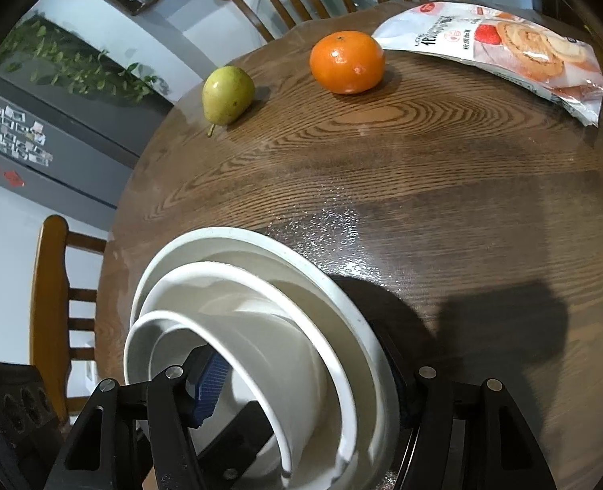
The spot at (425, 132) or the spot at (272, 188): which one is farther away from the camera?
The spot at (272, 188).
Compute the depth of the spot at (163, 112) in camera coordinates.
About 97.0 centimetres.
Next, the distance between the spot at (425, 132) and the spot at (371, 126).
About 3.9 centimetres.
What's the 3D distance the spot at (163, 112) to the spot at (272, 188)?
About 121.5 centimetres.
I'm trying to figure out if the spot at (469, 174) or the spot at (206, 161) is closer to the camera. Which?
The spot at (469, 174).
